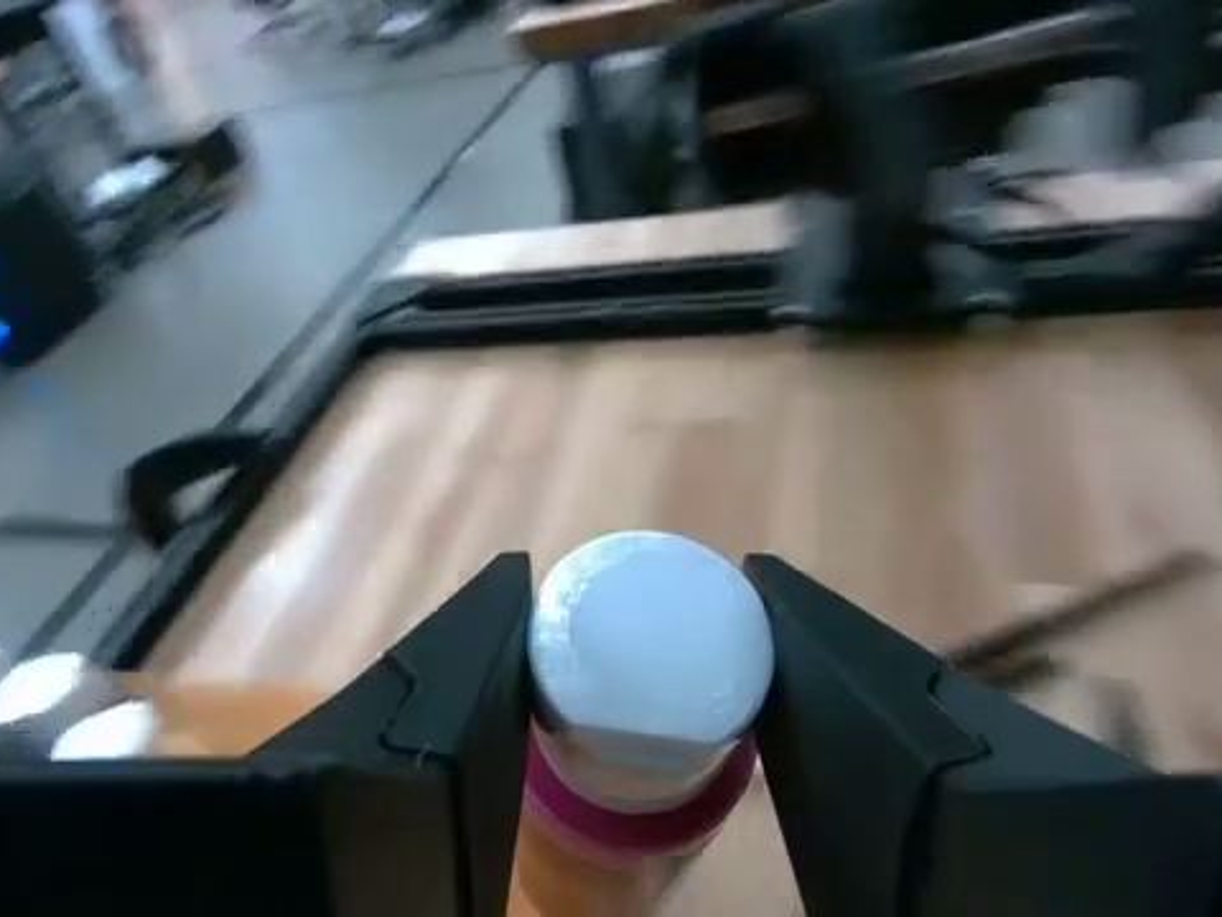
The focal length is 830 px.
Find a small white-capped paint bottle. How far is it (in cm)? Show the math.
Location: (653, 650)
Endpoints: (538, 720), (746, 732)
Apparent span = √((746 - 538)² + (732 - 720)²) = 208 px
Real span ≈ 2.2 cm
Depth = focal length · real span / apparent span = 830 · 2.2 / 208 = 8.8 cm
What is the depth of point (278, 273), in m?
2.99
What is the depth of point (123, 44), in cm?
410.8
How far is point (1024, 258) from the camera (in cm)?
49.5
